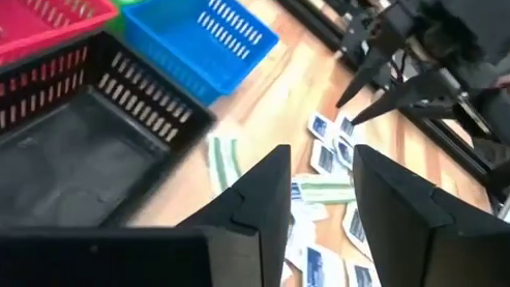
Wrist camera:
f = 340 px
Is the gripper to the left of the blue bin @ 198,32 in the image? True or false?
False.

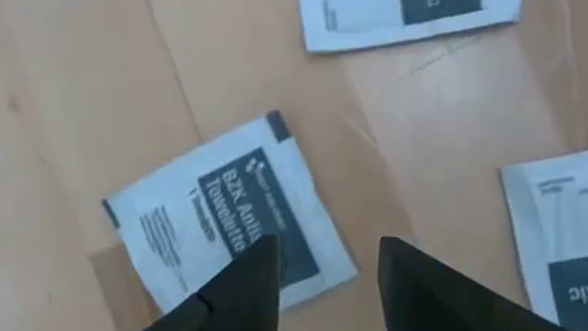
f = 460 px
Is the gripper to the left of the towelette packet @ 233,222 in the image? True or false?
False.

